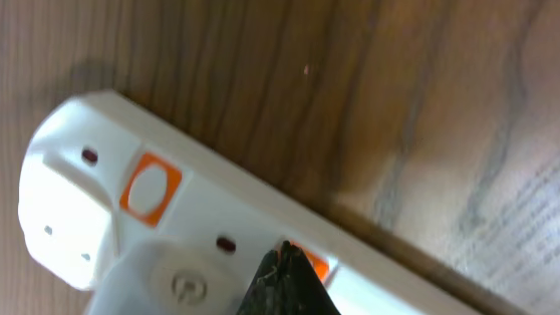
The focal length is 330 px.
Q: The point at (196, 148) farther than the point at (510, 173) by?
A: 2 cm farther.
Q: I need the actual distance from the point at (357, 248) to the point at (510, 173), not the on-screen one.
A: It's about 5 cm.
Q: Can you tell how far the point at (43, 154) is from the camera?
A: That's 11 cm.
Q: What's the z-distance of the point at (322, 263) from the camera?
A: Around 10 cm.
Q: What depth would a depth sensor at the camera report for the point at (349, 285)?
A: Maybe 10 cm.
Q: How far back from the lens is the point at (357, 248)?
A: I'd estimate 11 cm.
